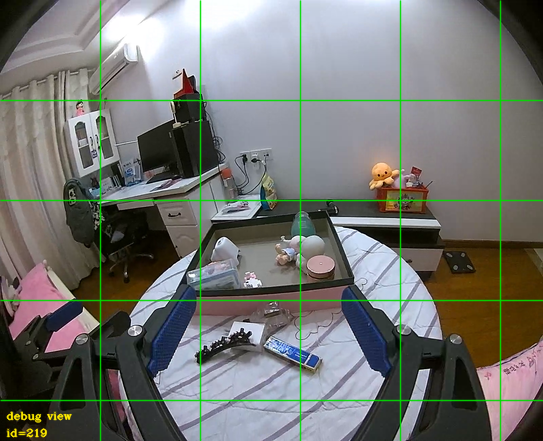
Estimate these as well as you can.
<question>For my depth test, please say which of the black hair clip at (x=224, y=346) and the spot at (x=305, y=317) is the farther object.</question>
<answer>the spot at (x=305, y=317)</answer>
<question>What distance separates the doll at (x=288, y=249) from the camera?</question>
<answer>40.6 cm</answer>
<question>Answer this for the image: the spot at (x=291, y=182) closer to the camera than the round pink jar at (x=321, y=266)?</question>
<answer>no</answer>
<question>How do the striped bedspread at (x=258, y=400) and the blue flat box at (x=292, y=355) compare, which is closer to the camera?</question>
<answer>the striped bedspread</answer>
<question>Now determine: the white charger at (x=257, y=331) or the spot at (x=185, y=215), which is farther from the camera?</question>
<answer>the spot at (x=185, y=215)</answer>
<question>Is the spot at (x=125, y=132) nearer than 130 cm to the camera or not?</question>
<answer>no</answer>
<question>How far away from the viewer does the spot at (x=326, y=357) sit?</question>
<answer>23.1 cm</answer>
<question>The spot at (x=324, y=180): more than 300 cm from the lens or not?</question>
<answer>no</answer>
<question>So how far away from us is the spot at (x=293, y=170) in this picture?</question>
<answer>143.5 cm</answer>
